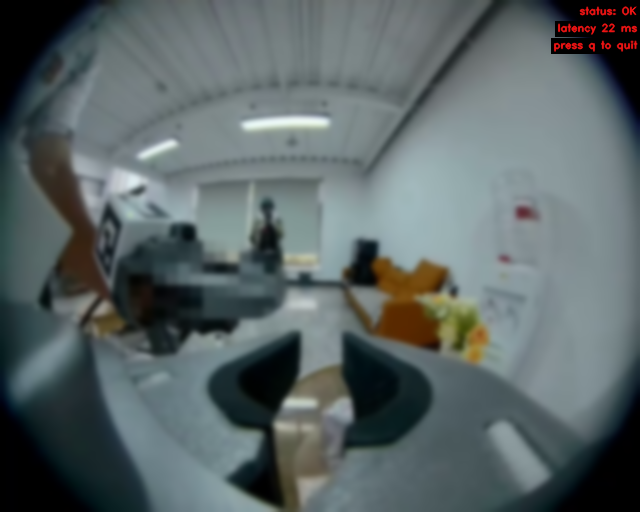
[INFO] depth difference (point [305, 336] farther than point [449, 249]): 0.3 m
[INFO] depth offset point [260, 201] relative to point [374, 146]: 1.1 m
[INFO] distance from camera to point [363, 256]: 2.8 m
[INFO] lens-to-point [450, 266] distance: 1.1 m
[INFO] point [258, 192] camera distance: 3.5 m
